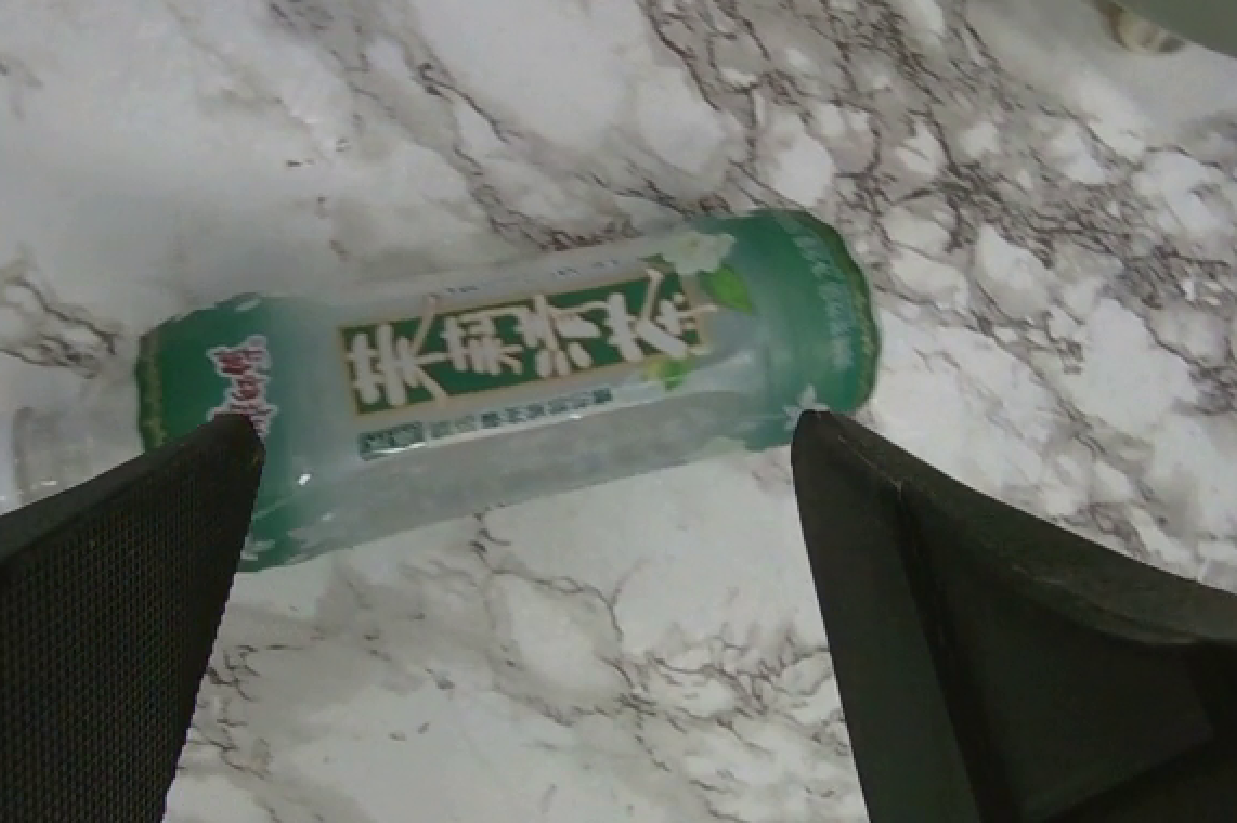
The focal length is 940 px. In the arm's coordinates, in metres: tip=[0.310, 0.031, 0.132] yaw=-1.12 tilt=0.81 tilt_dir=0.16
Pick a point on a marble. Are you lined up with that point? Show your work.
Marble: at (118, 53)
Where the gripper would land, going straight down: (452, 368)
Error right in the picture ≈ -0.073 m
Error up in the picture ≈ 0.074 m
Picture right, in the arm's axes = (cos(yaw), sin(yaw)) = (cos(-1.12), sin(-1.12)) = (0.436, -0.900)
Picture up, in the arm's axes = (-sin(yaw), cos(yaw)) = (0.900, 0.436)
Move = error right × picture right + error up × picture up = -0.073 × (0.436, -0.900) + 0.074 × (0.900, 0.436) = (0.035, 0.098) m
Goal = tip + move = (0.310, 0.031) + (0.035, 0.098) = (0.345, 0.129) m
Distance to move = √(0.035² + 0.098²) = 0.104 m
Lined up (within 0.02 m)? 0.104 ≥ 0.02, so no
